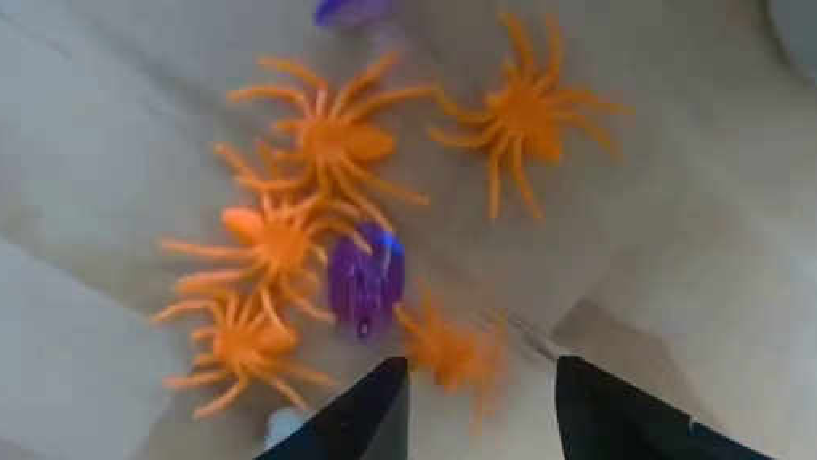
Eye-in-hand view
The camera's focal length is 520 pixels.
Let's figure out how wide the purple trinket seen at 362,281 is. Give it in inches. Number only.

0.6

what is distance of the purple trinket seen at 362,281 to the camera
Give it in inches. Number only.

4.1

